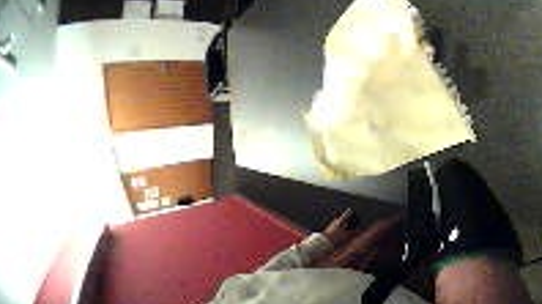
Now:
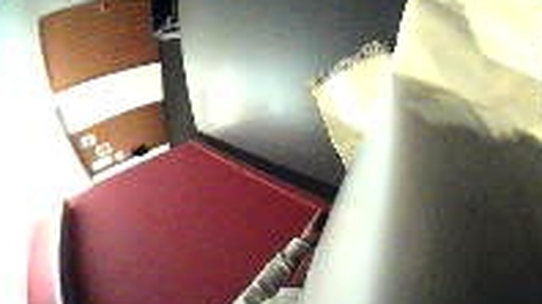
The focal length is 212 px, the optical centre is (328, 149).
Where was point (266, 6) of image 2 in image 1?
[280, 67]
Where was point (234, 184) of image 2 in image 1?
[266, 232]
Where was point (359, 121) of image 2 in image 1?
[326, 126]
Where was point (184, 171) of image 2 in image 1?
[224, 218]
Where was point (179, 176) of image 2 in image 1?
[218, 221]
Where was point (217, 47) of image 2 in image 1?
[252, 97]
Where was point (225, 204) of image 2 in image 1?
[256, 247]
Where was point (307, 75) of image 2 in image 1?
[301, 106]
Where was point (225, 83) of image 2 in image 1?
[256, 121]
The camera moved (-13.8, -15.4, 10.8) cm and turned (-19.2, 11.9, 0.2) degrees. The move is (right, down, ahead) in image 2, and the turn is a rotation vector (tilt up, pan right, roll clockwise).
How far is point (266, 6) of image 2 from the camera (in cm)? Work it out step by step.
Same point in image 1: (280, 67)
Lens distortion: too large to triangulate
Depth by eye ≈ 32.3 cm
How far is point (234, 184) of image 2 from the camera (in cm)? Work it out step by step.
Same point in image 1: (266, 232)
Lens distortion: too large to triangulate
Depth by eye ≈ 170.3 cm
